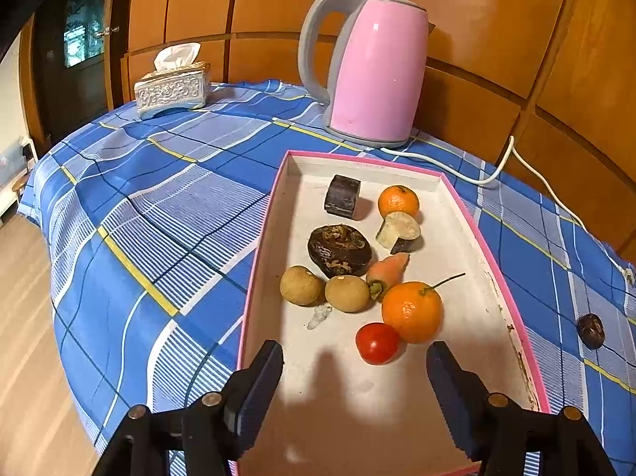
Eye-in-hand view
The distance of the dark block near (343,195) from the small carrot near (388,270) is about 8.4 cm.
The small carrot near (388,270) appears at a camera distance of 19.8 cm.
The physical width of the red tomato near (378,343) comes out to 2.6 cm.
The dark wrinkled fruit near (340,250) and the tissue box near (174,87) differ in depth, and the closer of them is the dark wrinkled fruit.
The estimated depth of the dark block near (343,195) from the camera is 23.5 cm.
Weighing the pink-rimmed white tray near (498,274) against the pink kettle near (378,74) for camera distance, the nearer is the pink-rimmed white tray.
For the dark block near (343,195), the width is 2.7 cm.
